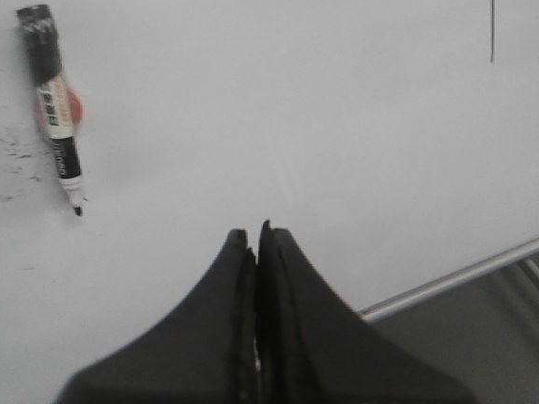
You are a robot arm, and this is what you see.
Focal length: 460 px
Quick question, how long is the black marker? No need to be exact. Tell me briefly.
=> Around 136 millimeters long.
